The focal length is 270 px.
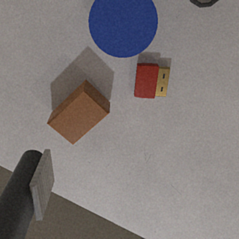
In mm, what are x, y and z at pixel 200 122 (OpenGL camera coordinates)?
(77, -3, -261)

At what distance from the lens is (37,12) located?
21.2 centimetres

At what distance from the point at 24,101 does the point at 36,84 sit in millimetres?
22

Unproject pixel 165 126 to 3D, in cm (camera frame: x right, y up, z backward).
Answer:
(4.4, -0.7, -26.2)

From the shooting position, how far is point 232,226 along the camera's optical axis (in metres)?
0.33

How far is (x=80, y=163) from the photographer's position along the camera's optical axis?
280 mm

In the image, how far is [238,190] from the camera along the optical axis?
0.990ft

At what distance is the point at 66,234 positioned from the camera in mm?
674

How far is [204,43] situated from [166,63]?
0.04m

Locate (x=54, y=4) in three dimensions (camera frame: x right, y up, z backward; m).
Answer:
(-0.051, 0.089, -0.210)

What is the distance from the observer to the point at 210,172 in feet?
0.95

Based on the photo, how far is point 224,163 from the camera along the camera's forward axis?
0.28 meters

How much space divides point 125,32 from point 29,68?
0.11 metres

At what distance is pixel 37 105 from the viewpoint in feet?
0.82

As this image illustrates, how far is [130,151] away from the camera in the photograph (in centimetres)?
27.5
